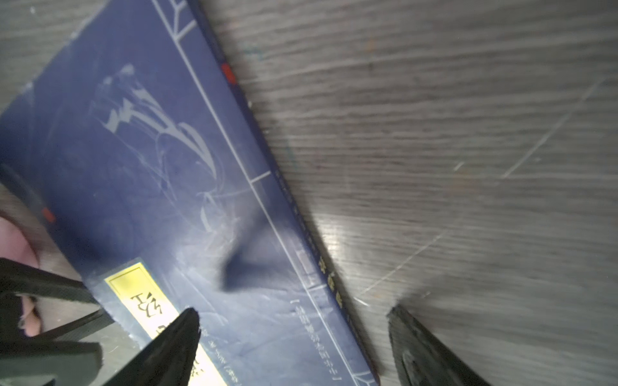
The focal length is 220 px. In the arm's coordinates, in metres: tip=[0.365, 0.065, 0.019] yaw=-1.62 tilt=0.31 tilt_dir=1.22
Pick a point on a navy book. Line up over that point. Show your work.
Navy book: at (138, 162)
Spot straight below the gripper: (313, 312)
Gap right in the image: about -0.072 m
Gap up in the image: about 0.061 m
Image right, in the arm's axes = (cos(yaw), sin(yaw)) = (cos(-1.62), sin(-1.62)) = (-0.049, -0.999)
Image up, in the arm's axes = (-sin(yaw), cos(yaw)) = (0.999, -0.049)
Move = gap right * image right + gap up * image up = -0.072 * (-0.049, -0.999) + 0.061 * (0.999, -0.049) = (0.064, 0.069) m
Goal = tip + move = (0.365, 0.065) + (0.064, 0.069) = (0.429, 0.134) m
Distance to move = sqrt(0.064^2 + 0.069^2) = 0.094 m
Lined up before the move (within 0.02 m)? 0.094 >= 0.02, so no
